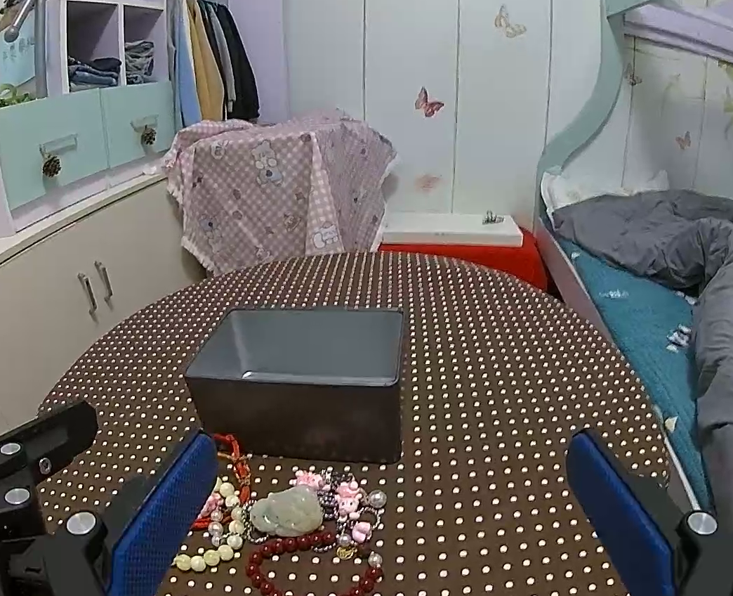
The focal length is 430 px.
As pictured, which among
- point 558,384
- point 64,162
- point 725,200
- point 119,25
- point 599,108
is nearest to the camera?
point 558,384

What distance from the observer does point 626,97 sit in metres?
1.478

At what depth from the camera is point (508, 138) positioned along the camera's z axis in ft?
5.527

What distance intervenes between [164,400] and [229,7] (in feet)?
5.926

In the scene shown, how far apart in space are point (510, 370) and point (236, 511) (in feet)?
0.820

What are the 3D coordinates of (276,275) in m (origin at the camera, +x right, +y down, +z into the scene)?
(-0.117, -0.029, 0.560)

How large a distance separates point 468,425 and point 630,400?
0.144 metres

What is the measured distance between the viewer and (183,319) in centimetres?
47.1

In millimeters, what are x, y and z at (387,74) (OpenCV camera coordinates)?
(79, -937, 1649)

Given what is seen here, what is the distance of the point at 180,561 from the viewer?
0.199m

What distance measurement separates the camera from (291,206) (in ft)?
3.970

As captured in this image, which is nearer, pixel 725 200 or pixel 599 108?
pixel 725 200

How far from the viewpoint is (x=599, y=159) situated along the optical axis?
1624 mm

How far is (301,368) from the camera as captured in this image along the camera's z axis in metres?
0.361

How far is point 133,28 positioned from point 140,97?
317 mm

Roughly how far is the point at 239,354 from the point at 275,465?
11.1 centimetres

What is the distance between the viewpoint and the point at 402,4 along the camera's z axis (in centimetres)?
149.9

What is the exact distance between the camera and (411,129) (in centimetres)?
174.5

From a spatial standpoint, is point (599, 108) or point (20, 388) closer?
point (20, 388)

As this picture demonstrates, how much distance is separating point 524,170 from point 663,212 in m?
0.642

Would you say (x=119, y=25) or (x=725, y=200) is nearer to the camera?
(x=119, y=25)

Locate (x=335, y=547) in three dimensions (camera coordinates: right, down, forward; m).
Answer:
(-0.019, 0.142, 0.219)

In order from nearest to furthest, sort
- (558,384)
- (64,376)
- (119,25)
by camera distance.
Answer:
(558,384) → (64,376) → (119,25)
